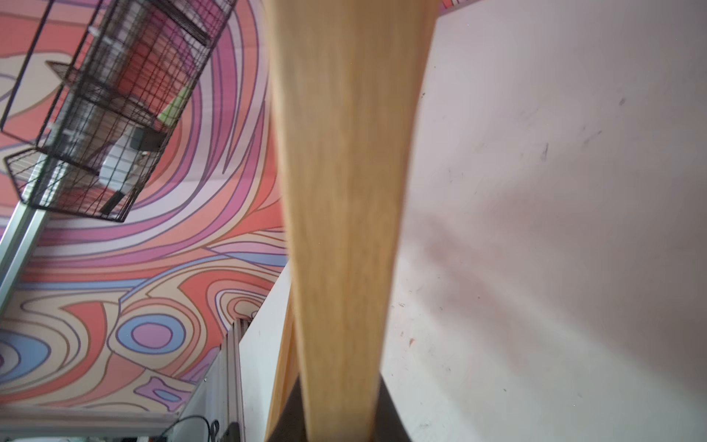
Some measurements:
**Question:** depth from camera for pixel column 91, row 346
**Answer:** 0.478 metres.

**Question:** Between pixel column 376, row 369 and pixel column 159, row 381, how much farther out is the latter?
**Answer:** 0.491 metres.

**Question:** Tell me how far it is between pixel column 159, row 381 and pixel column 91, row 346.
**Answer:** 0.157 metres.

